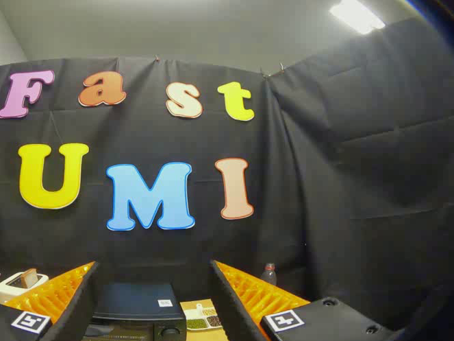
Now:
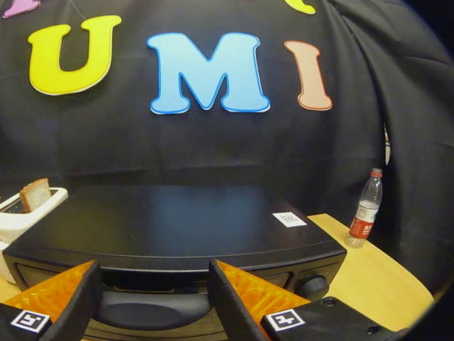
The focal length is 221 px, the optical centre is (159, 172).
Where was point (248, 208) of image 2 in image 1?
[149, 297]
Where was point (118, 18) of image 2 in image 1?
[86, 148]
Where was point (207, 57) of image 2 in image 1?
[149, 186]
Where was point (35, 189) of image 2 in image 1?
[29, 275]
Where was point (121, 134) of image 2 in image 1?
[85, 242]
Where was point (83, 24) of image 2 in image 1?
[60, 148]
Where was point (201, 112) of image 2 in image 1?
[143, 229]
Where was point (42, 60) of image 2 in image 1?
[29, 176]
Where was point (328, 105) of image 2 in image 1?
[249, 212]
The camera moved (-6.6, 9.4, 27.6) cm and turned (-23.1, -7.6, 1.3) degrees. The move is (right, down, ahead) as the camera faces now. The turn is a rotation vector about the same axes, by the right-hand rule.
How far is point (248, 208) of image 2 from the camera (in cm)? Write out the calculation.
In image 1: (149, 297)
Lens distortion: too large to triangulate
Depth by eye ≈ 26.8 cm
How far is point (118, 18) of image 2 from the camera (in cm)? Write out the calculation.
In image 1: (86, 148)
Lens distortion: too large to triangulate
Depth by eye ≈ 50.2 cm
